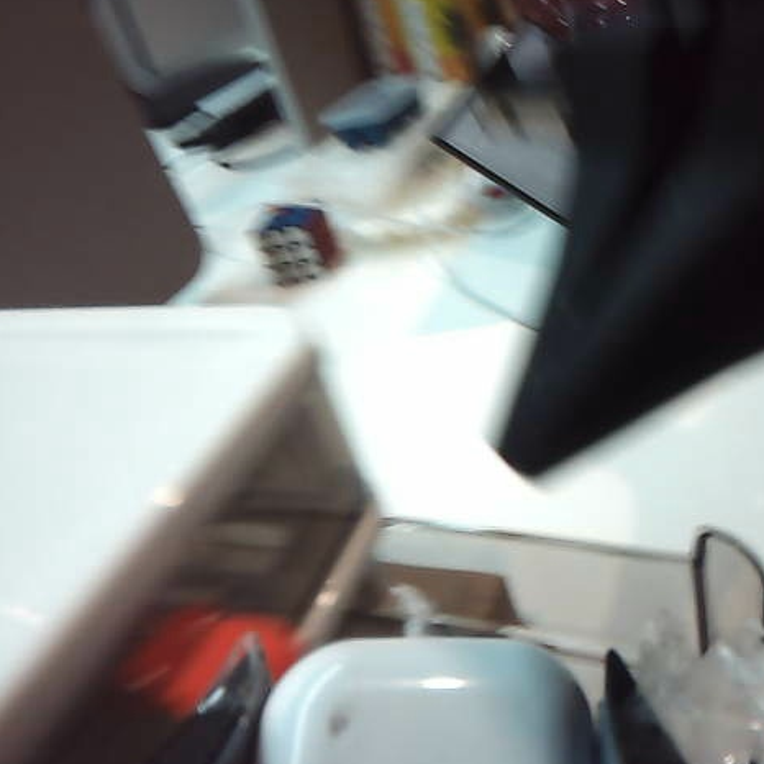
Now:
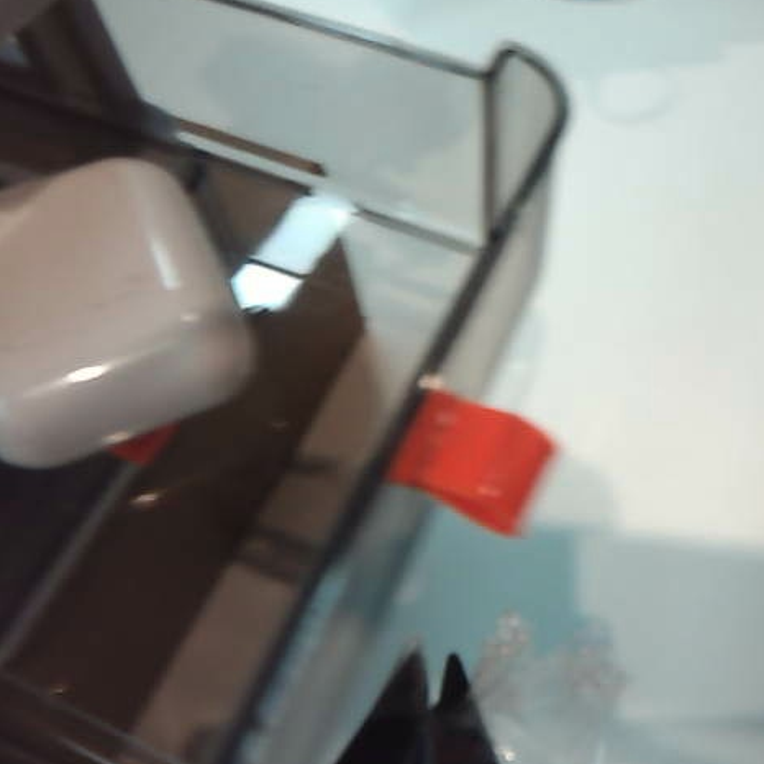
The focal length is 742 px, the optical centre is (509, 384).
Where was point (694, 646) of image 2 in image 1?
out of view
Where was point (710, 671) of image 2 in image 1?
out of view
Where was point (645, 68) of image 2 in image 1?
[737, 390]
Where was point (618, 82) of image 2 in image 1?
[718, 408]
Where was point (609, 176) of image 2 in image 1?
[736, 496]
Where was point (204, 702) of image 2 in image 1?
out of view
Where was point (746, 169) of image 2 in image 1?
out of view
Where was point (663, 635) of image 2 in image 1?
out of view
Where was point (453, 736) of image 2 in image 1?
on the gripper
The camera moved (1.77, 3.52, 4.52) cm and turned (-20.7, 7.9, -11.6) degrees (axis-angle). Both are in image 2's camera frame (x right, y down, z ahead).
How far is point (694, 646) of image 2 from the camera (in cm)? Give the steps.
Same point in image 1: out of view, so can't triangulate
Depth by eye ≈ 25.7 cm
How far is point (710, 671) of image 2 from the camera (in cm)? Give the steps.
Same point in image 1: out of view, so can't triangulate
Depth by eye ≈ 25.3 cm
